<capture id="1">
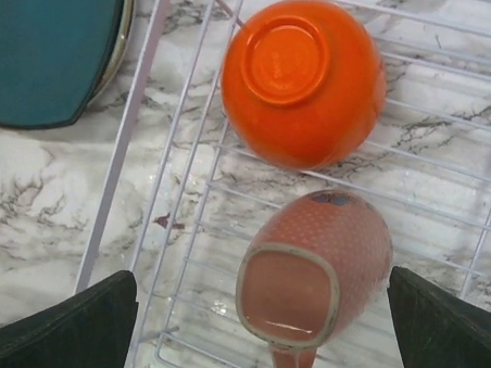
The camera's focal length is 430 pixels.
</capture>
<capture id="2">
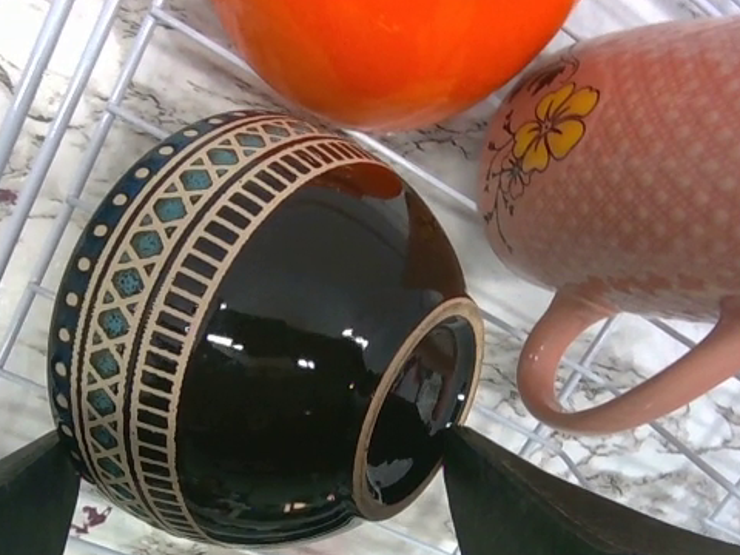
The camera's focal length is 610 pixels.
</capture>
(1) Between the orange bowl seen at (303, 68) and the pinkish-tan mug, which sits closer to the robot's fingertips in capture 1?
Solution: pinkish-tan mug
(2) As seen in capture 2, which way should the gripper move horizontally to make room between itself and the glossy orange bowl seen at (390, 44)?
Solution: left
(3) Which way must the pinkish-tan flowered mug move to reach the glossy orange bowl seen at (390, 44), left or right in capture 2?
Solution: left
